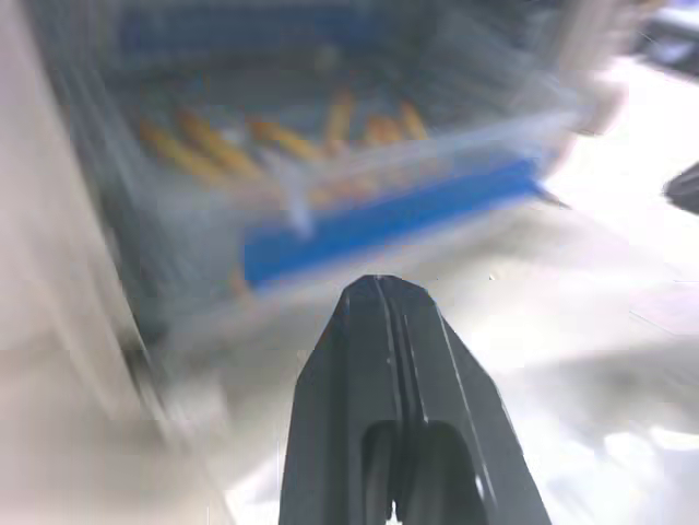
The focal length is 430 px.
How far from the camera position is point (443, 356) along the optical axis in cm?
6.6

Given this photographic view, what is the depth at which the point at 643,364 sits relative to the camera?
0.642 feet

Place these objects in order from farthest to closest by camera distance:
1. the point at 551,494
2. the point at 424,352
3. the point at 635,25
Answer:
the point at 635,25, the point at 551,494, the point at 424,352

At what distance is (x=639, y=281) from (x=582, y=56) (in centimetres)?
12.5

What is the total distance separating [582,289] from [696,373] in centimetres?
6.0

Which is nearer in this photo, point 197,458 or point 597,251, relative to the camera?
point 197,458

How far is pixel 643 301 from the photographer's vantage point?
8.85 inches

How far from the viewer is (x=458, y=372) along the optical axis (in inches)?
2.55

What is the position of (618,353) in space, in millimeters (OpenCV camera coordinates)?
(126, 42, 200)

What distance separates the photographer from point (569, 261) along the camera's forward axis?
0.787ft

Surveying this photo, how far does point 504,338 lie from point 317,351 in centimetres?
15.2

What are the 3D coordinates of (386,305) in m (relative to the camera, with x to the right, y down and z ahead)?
(0.006, 0.007, 0.075)

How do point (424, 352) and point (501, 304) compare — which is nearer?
point (424, 352)

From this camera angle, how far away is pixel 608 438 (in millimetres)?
169

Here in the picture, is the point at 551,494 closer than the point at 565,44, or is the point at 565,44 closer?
the point at 551,494

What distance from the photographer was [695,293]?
23.0 centimetres

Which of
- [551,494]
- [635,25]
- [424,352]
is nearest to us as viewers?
[424,352]

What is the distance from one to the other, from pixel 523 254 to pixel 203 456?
0.187 metres

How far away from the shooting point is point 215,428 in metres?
0.158

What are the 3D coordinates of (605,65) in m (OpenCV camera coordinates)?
(0.136, -0.105, 0.225)

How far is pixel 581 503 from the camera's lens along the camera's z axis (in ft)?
0.494

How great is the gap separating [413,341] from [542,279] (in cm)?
18.6
